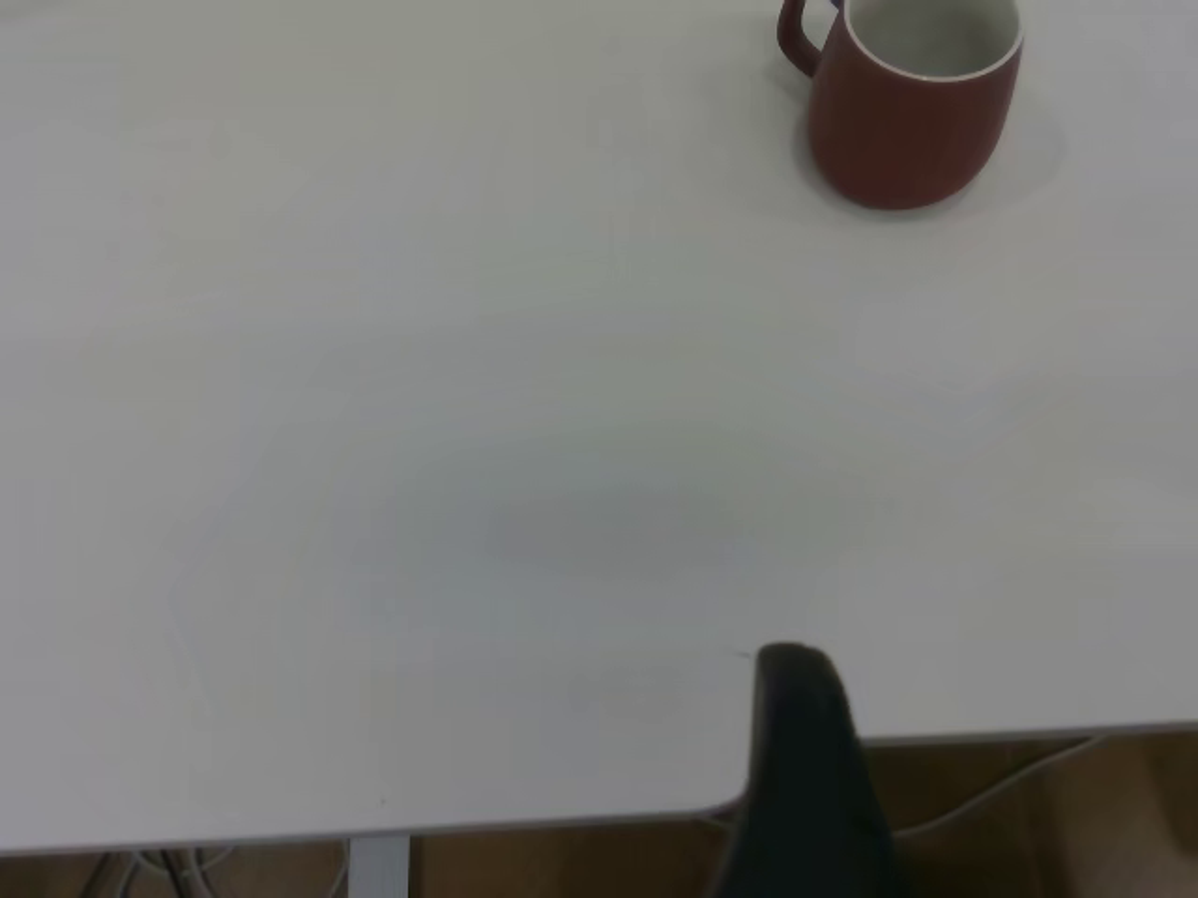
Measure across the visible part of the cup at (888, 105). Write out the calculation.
Actual size: about 9.2 cm
Opposite edges: (809, 105), (1009, 105)
Apparent size = 1009 - 809 = 200 px
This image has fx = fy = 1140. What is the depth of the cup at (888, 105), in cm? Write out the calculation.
Depth = focal length * actual size / apparent size = 1140 * 9.2 / 200 = 52.4 cm
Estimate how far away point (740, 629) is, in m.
0.482
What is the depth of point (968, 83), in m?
0.501
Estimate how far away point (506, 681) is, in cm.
47.3
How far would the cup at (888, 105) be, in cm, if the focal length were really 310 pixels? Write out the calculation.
Depth = focal length * actual size / apparent size = 310 * 9.2 / 200 = 14.3 cm
